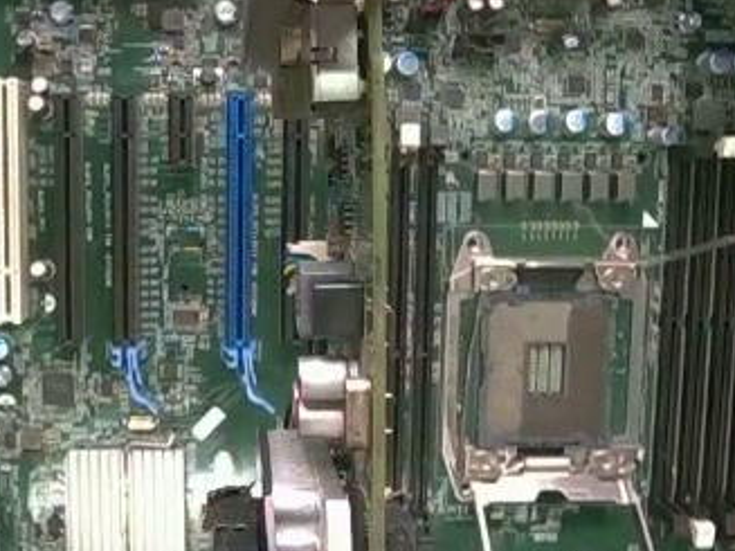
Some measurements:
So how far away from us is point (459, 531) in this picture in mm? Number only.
348
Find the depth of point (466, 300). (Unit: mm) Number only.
338
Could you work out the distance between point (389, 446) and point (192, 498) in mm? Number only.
77
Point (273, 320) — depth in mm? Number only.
326
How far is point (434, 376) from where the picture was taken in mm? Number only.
340
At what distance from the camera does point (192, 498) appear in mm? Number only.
329
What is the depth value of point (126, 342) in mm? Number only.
312
